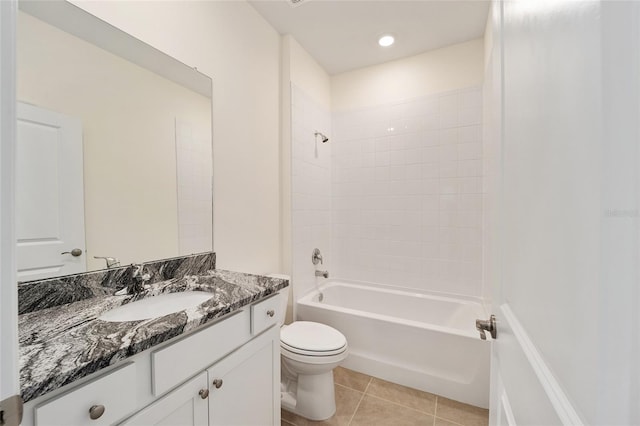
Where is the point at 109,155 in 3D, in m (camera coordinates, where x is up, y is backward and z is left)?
(0.25, -1.12, 0.90)

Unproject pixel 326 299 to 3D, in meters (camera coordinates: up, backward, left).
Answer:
(-0.85, -2.60, -0.06)

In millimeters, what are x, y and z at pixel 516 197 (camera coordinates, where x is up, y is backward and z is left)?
(34, -583, -435)

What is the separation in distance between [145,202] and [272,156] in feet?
3.48

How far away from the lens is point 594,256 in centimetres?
29

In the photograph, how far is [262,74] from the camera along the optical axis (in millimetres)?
2016

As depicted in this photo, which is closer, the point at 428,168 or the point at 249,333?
the point at 249,333

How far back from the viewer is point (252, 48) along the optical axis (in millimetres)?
1909

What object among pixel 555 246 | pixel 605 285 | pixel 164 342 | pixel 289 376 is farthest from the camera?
pixel 289 376

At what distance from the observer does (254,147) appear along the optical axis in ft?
6.32

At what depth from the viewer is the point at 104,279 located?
108 centimetres

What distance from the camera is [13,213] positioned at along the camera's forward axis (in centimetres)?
32

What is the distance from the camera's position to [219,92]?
1.64 metres

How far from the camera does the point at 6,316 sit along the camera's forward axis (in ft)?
1.01

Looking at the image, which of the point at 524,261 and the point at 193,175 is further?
the point at 193,175

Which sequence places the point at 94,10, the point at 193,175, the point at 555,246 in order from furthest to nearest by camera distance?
the point at 193,175, the point at 94,10, the point at 555,246

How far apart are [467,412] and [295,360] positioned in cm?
113

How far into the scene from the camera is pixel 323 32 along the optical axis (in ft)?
7.09

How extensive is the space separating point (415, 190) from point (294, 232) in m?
1.23

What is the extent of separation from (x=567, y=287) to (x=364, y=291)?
2431 millimetres

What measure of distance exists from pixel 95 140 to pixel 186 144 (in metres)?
0.42

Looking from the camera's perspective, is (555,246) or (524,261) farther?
(524,261)

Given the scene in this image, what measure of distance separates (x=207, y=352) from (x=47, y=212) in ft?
2.49
